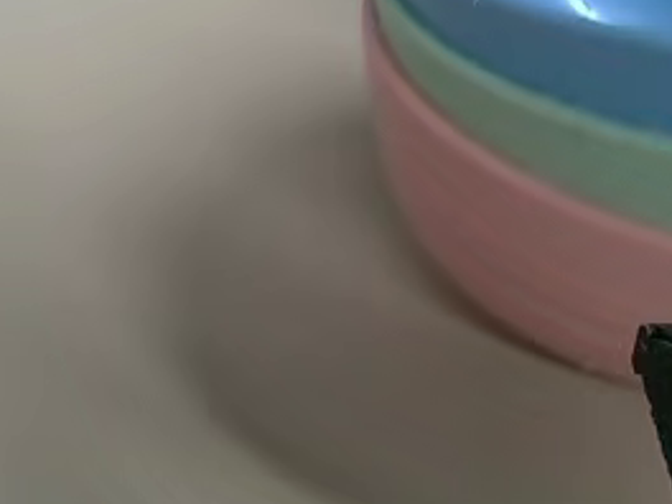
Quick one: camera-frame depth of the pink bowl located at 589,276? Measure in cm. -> 16.8 centimetres
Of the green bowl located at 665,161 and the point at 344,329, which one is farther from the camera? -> the point at 344,329
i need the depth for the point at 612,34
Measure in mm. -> 144 millimetres
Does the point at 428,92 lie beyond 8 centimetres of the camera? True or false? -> true
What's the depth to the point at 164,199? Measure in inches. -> 9.7 inches
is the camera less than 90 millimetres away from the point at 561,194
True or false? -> false
